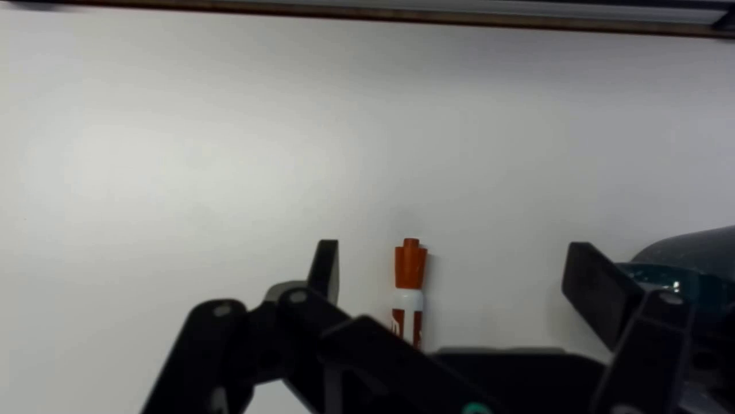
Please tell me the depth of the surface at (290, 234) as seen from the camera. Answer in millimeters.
~250 millimetres
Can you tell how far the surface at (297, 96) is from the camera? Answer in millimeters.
~266 millimetres
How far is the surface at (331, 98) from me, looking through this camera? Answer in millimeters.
~265 millimetres
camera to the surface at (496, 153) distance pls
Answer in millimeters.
~260 millimetres
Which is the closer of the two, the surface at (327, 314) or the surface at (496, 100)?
the surface at (327, 314)
